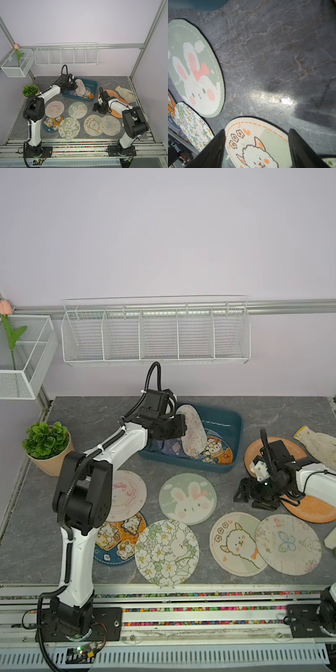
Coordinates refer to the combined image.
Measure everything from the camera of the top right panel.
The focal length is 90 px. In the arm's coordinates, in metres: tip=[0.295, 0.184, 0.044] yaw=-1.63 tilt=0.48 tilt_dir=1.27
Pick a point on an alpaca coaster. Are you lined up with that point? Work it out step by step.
Alpaca coaster: at (252, 145)
Going straight down, the gripper lands at: (268, 115)
Error right in the picture: about -0.024 m
Error up in the picture: about -0.067 m
Picture right, in the arm's axes = (cos(yaw), sin(yaw)) = (cos(-1.63), sin(-1.63)) = (-0.059, -0.998)
Picture up, in the arm's axes = (-sin(yaw), cos(yaw)) = (0.998, -0.059)
Move = error right * picture right + error up * picture up = -0.024 * (-0.059, -0.998) + (-0.067) * (0.998, -0.059) = (-0.065, 0.028) m
Goal = tip + move = (0.295, 0.184) + (-0.065, 0.028) = (0.230, 0.212) m
Length of the move = sqrt((-0.065)^2 + 0.028^2) = 0.071 m
Lined up (within 0.02 m)? 0.071 >= 0.02, so no
